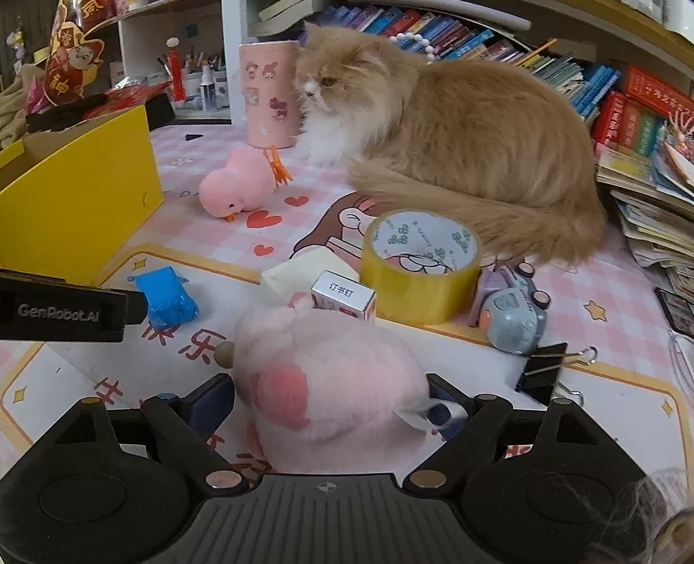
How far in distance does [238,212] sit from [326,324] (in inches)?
9.16

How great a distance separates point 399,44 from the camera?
1.506 feet

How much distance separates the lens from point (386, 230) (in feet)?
0.848

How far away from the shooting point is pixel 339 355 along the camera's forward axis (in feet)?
0.332

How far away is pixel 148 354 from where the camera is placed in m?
0.196

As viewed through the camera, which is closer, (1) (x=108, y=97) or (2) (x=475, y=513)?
(2) (x=475, y=513)

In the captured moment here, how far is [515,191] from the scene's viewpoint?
0.296 metres

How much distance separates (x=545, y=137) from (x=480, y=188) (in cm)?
8.8

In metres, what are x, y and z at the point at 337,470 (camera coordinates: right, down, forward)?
(-0.002, 0.059, 0.097)

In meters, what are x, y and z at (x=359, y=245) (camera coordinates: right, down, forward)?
(0.011, -0.031, 0.295)

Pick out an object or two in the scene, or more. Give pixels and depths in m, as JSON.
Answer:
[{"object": "pink chick plush", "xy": [239, 186], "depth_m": 0.300}, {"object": "pink cup", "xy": [269, 93], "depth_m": 0.421}, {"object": "orange cat", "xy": [454, 125], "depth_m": 0.318}, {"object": "pink plush paw", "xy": [333, 390], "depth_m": 0.094}]

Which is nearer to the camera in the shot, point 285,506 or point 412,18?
point 285,506

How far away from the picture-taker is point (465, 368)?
0.668 feet

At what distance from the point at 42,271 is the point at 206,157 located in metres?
0.321

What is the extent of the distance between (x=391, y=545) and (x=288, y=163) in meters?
0.444

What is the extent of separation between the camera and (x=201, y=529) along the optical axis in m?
0.040

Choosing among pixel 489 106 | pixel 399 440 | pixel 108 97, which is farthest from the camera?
pixel 108 97

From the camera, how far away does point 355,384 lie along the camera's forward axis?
0.316 feet
